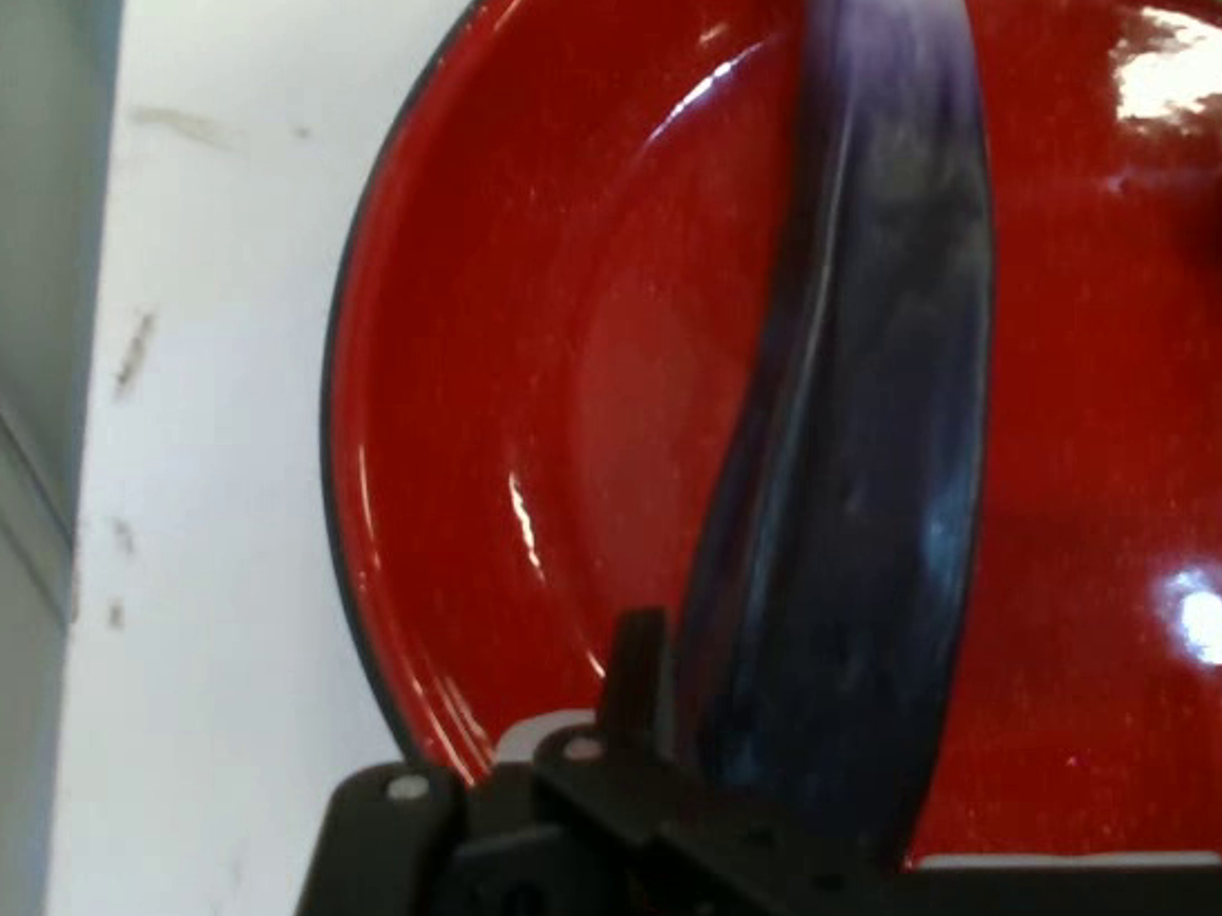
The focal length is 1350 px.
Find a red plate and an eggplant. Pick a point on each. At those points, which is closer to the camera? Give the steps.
Red plate: at (1209, 452), depth ≈ 24.0 cm
Eggplant: at (820, 615), depth ≈ 20.3 cm
Comparison: 20.3 < 24.0
Answer: eggplant
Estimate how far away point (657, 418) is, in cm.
25.9
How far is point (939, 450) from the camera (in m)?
0.212
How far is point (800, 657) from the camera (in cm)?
20.1
